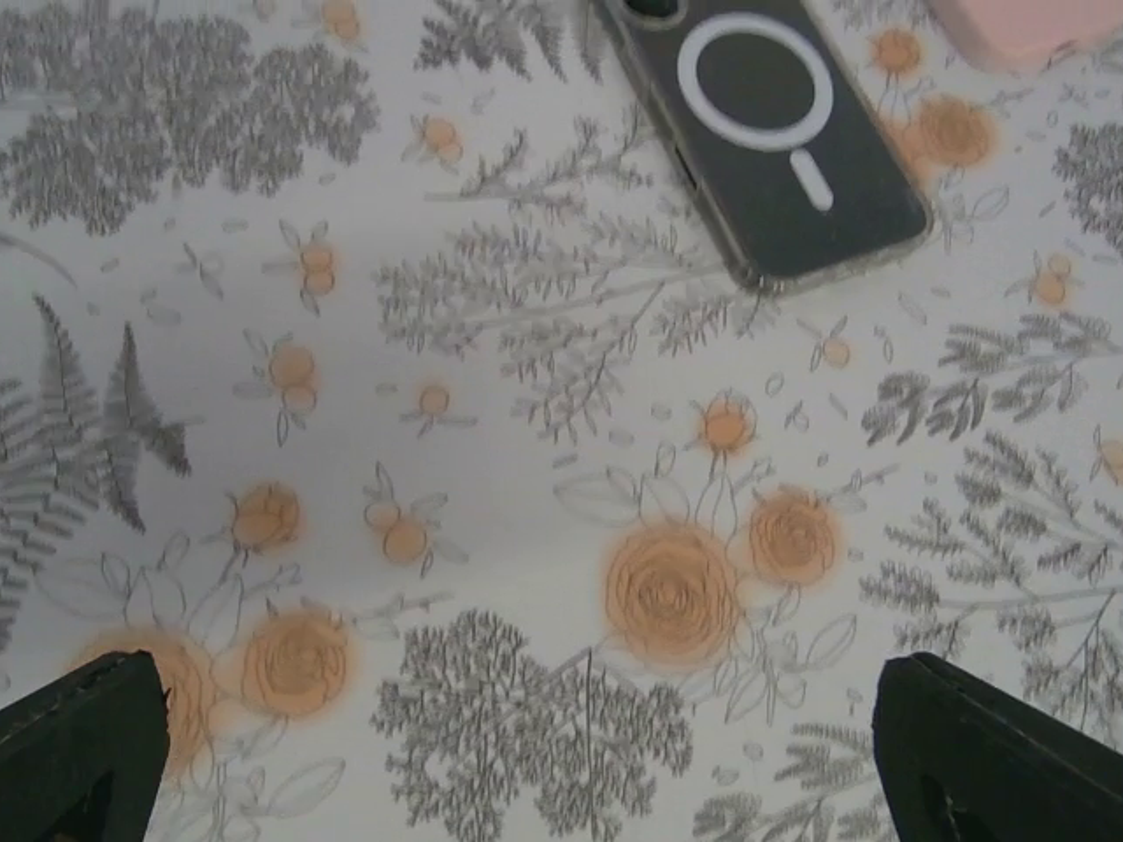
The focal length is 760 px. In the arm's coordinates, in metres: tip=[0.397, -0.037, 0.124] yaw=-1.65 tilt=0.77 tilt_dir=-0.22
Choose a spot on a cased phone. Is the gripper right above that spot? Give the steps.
Cased phone: pixel (1008, 34)
Going straight down, the gripper lands at: (464, 684)
Gap right in the image ≈ 0.204 m
Gap up in the image ≈ 0.231 m
Image right, in the arm's axes = (cos(yaw), sin(yaw)) = (cos(-1.65), sin(-1.65)) = (-0.079, -0.997)
Image up, in the arm's axes = (-sin(yaw), cos(yaw)) = (0.997, -0.079)
Move = gap right * image right + gap up * image up = 0.204 * (-0.079, -0.997) + 0.231 * (0.997, -0.079) = (0.214, -0.222) m
Target = tip + move = (0.397, -0.037) + (0.214, -0.222) = (0.611, -0.259) m
Distance to move = sqrt(0.214^2 + (-0.222)^2) = 0.308 m
Lined up (within 0.02 m)? 0.308 >= 0.02, so no
